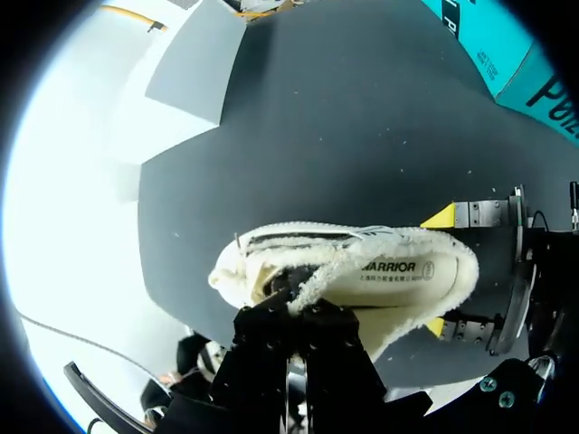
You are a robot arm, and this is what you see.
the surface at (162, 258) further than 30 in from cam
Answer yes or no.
No
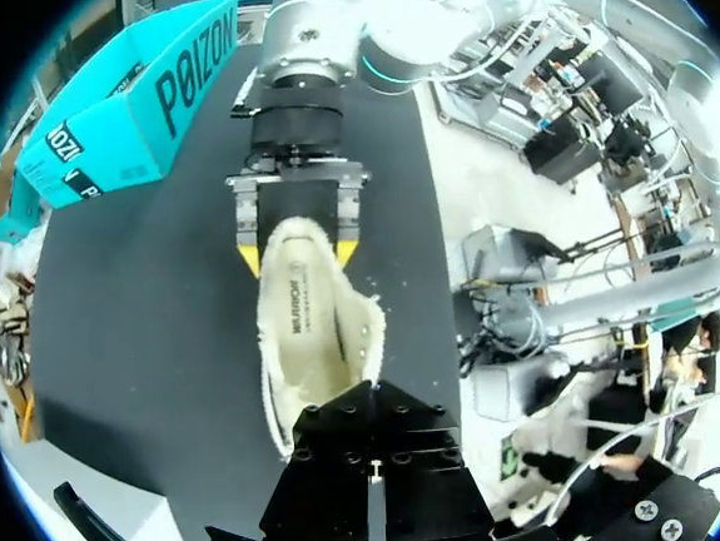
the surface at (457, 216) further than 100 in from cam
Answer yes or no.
No
